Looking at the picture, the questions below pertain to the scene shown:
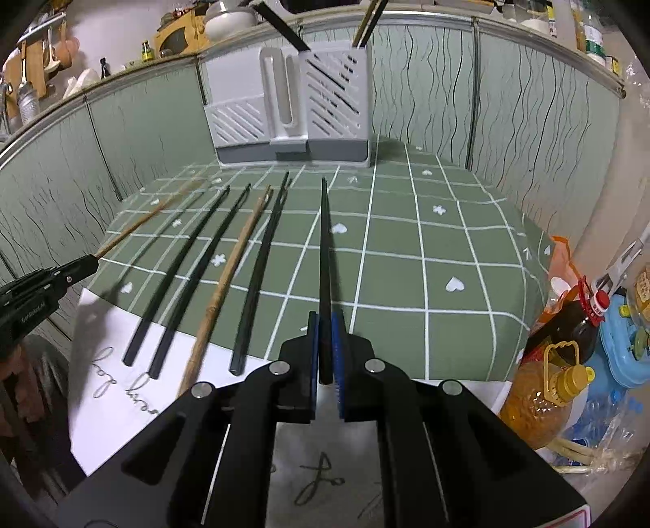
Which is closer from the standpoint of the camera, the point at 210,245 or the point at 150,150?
the point at 210,245

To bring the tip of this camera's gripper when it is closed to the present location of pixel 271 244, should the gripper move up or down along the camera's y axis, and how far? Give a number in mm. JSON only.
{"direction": "up", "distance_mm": 50}

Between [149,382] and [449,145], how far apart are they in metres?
0.70

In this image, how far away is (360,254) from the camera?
7.77 inches

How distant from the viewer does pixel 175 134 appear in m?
0.70

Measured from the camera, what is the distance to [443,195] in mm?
257

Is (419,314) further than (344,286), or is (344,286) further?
(344,286)

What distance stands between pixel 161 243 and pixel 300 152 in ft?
0.71

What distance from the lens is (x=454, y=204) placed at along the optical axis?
24.1 centimetres

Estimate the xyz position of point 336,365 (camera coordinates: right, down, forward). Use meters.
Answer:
(0.005, 0.038, 0.085)

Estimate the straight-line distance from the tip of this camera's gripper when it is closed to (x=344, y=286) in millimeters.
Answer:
52

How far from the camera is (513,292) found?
0.15m

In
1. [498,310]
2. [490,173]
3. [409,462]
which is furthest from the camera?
[490,173]

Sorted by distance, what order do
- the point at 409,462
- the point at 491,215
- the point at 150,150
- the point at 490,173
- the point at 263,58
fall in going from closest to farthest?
the point at 409,462
the point at 491,215
the point at 263,58
the point at 490,173
the point at 150,150

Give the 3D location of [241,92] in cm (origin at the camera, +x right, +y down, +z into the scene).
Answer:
(-11.5, -23.9, 28.5)

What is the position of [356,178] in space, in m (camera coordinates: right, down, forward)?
(0.041, -0.099, 0.293)

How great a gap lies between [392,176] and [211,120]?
278 millimetres

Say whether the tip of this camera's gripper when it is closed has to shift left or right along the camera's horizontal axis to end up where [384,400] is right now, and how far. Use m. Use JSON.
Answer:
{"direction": "right", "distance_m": 0.017}

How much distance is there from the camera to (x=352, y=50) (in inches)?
8.28

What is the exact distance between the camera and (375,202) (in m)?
0.25

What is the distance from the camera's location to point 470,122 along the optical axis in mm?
450

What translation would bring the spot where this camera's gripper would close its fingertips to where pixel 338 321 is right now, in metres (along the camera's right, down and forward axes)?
(0.006, -0.009, -0.018)

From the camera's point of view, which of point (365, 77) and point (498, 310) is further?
point (365, 77)

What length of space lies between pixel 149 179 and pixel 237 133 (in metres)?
0.59

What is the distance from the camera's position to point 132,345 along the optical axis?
146 mm

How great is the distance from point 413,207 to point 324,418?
210 millimetres

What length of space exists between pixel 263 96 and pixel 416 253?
273 millimetres
